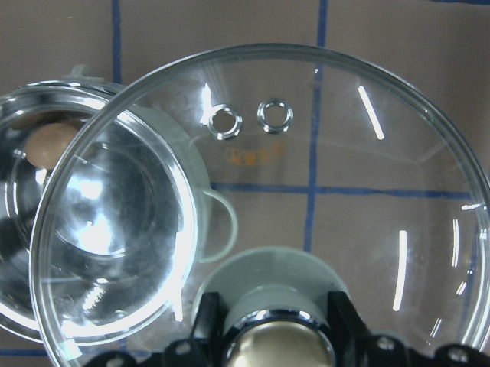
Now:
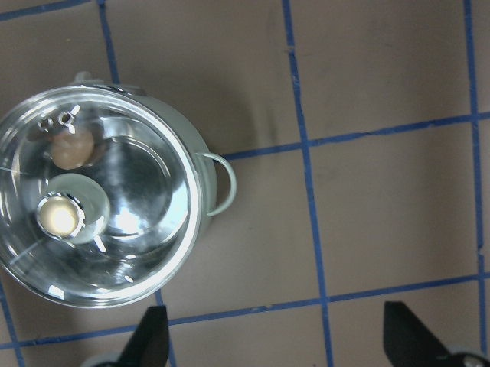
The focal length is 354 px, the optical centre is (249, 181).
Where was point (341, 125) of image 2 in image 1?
[354, 177]
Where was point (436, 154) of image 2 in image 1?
[442, 226]
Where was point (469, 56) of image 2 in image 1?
out of view
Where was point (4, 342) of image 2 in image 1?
out of view
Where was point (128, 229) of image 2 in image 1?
[99, 249]
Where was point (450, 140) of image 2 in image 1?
[460, 214]
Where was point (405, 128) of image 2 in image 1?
[418, 193]
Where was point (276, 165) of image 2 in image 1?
[276, 206]
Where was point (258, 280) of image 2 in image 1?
hidden
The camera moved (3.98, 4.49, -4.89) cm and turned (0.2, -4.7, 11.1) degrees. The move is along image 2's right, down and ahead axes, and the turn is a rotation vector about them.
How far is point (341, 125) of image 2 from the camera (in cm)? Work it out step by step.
Same point in image 1: (354, 177)
Lens distortion: small
With the camera's turn undone = (354, 177) rotated by (-0.2, 4.7, -11.1) degrees = (384, 155)
Parallax in x = 384 − 341 = 43 px
Pixels from centre = 384 − 249 = 135 px
Depth = (focal length × move right − pixels from centre × move ahead) / parallax = (354 × 3.98 − 135 × (-4.89)) / 43 = (1408.92 − (-660.15)) / 43 = 2069.07 / 43 = 48.1 cm
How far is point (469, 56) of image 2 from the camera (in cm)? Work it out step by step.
Same point in image 1: out of view, so can't triangulate
Estimated depth ≈ 47.3 cm
